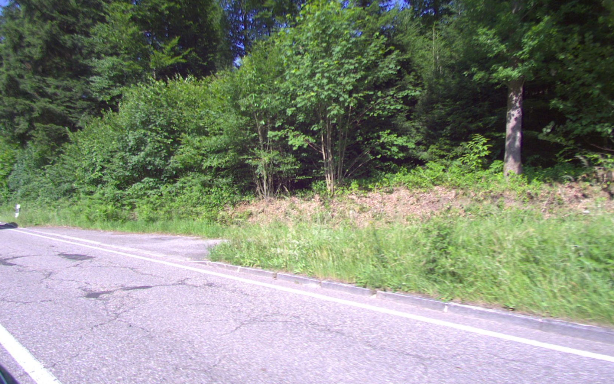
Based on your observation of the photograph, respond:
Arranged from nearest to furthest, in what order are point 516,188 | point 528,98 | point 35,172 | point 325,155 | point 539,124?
1. point 516,188
2. point 528,98
3. point 539,124
4. point 325,155
5. point 35,172

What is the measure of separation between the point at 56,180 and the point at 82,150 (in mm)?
4582

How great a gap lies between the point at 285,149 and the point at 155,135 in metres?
6.85

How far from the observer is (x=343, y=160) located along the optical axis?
48.8 ft

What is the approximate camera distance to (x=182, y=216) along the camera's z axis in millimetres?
16533

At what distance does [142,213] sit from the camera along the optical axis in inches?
710

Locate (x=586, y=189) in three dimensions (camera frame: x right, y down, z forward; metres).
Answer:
(7.92, -0.07, 10.81)

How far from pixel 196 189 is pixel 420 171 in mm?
9924

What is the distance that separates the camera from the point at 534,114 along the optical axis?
44.0 feet

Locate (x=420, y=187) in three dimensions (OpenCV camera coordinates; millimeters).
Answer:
(4062, -147, 13463)

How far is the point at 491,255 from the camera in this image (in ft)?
17.1

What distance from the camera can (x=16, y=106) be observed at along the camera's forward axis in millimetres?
22648

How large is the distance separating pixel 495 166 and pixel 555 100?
3.74 m

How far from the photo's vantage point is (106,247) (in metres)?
11.2

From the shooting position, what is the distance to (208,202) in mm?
16432

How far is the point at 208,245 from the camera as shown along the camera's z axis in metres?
10.8

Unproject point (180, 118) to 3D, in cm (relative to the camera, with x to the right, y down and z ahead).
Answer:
(-654, -371, 1895)

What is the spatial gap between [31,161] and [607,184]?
130 feet

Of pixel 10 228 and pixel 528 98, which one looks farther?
pixel 10 228

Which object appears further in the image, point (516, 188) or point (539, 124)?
point (539, 124)

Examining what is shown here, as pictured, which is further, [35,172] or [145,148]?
[35,172]

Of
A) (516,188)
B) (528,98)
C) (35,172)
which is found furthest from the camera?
(35,172)

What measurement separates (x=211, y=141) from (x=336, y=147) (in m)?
6.23
